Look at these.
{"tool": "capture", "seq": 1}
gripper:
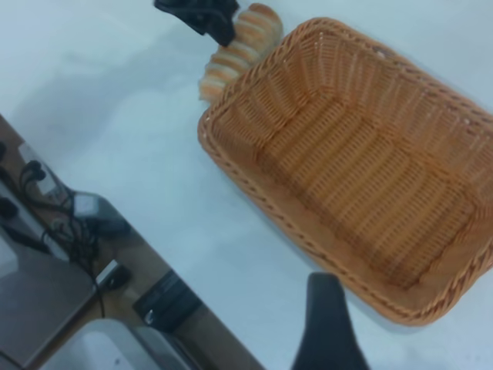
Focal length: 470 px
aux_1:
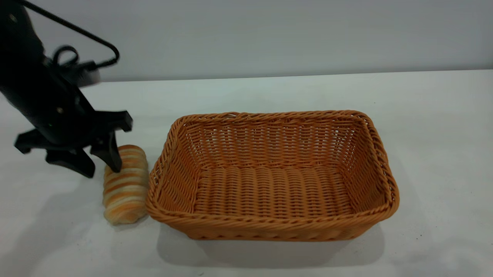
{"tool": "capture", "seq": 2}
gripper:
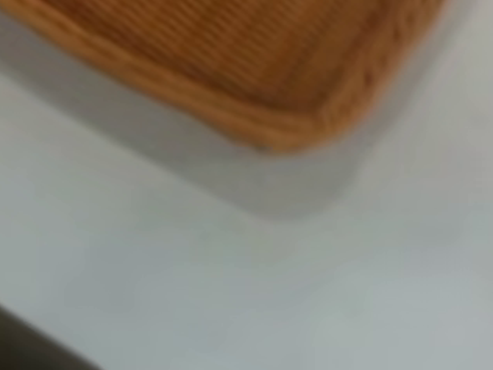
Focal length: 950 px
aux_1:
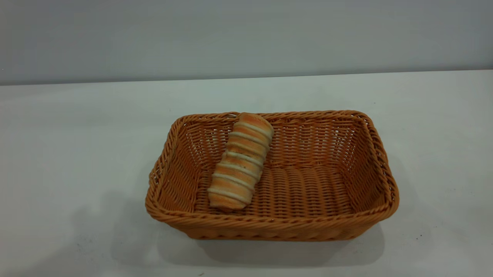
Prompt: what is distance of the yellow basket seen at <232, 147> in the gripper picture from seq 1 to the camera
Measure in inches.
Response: 19.8

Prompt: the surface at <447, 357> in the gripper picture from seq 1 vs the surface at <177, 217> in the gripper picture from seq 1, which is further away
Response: surface at <177, 217> in the gripper picture from seq 1

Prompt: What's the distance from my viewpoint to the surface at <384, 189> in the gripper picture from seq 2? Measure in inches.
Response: 19.6

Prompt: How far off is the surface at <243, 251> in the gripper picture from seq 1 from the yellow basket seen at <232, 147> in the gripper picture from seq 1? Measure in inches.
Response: 4.5

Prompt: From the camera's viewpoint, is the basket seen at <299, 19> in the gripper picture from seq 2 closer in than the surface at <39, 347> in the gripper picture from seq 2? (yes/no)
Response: yes

